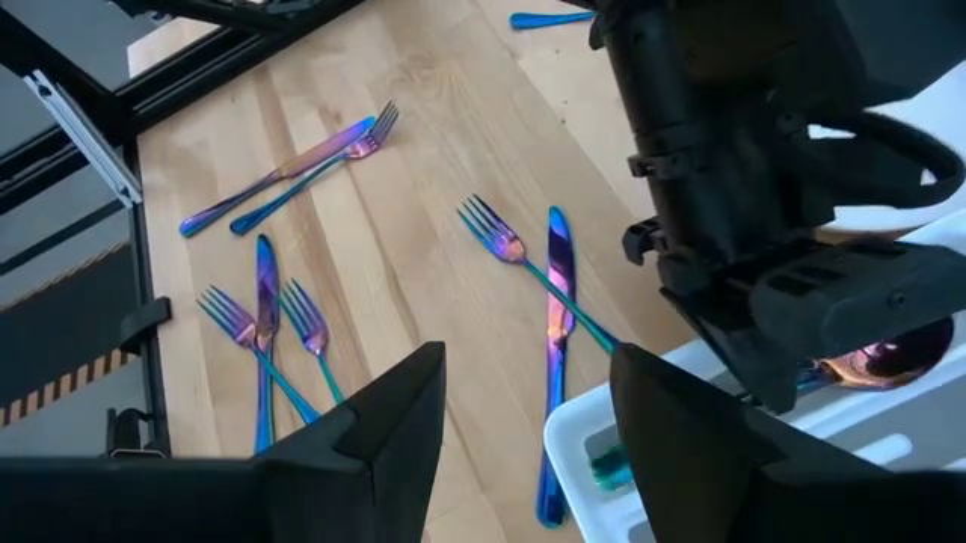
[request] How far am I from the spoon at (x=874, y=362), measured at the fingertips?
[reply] 26.3 cm
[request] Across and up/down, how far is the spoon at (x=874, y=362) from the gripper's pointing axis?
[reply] 20.6 cm to the right, 8.5 cm down
